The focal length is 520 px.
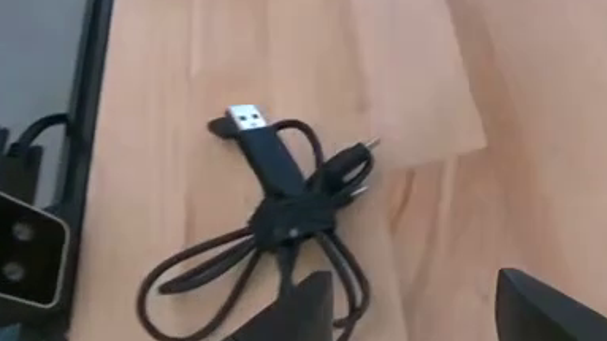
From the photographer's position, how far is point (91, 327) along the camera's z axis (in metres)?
0.234

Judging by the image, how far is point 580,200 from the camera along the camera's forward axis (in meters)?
0.178

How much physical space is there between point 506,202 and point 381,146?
0.059 m

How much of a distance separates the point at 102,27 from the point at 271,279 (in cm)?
21.5

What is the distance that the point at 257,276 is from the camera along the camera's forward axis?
0.703 ft

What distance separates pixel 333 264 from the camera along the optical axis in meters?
0.197

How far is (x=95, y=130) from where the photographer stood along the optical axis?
29.6 centimetres

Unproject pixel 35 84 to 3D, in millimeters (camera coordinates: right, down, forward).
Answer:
(-855, -272, 1799)

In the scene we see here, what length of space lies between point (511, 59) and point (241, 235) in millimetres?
140

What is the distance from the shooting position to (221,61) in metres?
0.287

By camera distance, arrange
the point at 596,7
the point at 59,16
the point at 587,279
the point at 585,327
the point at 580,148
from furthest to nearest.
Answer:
the point at 59,16, the point at 596,7, the point at 580,148, the point at 587,279, the point at 585,327

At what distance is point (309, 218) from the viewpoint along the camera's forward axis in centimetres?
19.6

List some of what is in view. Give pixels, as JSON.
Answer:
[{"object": "cable", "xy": [270, 208]}]

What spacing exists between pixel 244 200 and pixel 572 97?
0.147 metres

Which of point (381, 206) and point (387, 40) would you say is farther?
point (387, 40)

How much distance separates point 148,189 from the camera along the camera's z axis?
0.856 ft

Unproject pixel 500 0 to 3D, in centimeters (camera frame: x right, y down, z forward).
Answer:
(9.3, -8.0, 23.7)

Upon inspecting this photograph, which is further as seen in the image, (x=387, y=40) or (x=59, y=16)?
(x=59, y=16)
